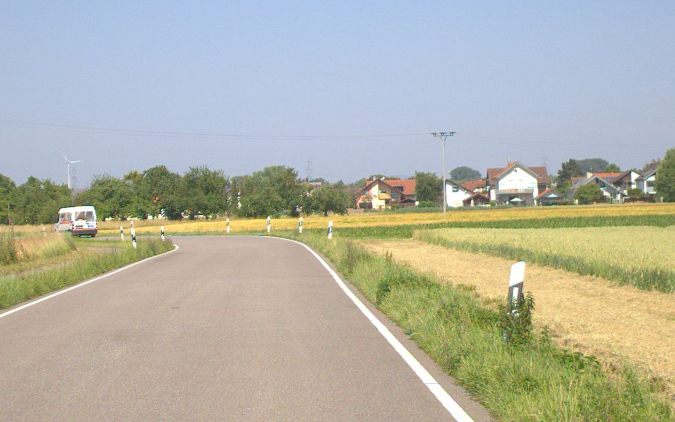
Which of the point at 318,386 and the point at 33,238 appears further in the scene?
the point at 33,238

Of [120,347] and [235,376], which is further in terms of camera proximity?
[120,347]

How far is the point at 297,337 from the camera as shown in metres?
21.3

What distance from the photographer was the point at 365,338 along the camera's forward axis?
20.7m

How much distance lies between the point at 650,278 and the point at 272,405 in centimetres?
2831

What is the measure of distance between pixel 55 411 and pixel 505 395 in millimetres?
3402

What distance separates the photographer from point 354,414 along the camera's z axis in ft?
43.8

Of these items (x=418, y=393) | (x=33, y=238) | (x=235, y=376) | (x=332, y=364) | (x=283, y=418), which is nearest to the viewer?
(x=283, y=418)

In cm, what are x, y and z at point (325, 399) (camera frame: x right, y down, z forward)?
(-9, 149, 1457)

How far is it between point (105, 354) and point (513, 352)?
500 cm

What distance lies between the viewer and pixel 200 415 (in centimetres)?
1324

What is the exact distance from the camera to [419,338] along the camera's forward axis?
21.1 m

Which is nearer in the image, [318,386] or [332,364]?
[318,386]

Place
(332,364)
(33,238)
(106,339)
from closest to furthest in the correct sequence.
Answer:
(332,364), (106,339), (33,238)

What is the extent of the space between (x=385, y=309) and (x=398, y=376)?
33.6ft

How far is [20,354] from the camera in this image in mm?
19765

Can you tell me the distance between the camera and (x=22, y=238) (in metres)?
64.7

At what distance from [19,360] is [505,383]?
6589mm

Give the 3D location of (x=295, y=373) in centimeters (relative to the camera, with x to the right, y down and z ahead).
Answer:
(-38, 146, 1662)

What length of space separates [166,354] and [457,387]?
170 inches

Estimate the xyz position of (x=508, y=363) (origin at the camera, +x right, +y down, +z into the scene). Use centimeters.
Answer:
(144, 128, 1550)

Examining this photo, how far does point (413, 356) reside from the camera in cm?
1856

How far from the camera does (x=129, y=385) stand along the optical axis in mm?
15482
